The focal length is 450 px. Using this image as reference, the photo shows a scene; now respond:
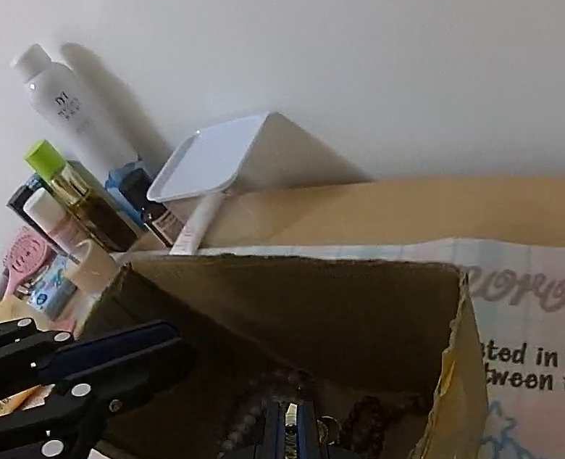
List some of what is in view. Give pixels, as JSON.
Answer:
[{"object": "pendant", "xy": [290, 430]}]

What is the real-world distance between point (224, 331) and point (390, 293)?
4.90 inches

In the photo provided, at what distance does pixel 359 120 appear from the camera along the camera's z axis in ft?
1.112

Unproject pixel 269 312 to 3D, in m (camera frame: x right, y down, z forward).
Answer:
(-0.006, 0.039, 0.209)

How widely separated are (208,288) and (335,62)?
0.625 feet

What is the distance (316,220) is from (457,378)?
25.4 centimetres

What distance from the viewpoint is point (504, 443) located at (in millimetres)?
185

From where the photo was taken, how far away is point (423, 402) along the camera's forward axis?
211mm

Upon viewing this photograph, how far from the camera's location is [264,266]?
17.8 centimetres

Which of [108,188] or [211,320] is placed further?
[108,188]

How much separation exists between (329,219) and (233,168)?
0.284ft

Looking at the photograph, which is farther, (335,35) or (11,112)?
(11,112)

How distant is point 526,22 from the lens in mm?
233

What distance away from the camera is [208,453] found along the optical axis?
24.5 cm

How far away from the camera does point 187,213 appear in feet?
1.288

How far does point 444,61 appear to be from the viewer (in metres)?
0.278

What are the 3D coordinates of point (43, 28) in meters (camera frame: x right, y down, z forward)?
(-0.229, -0.207, 0.360)
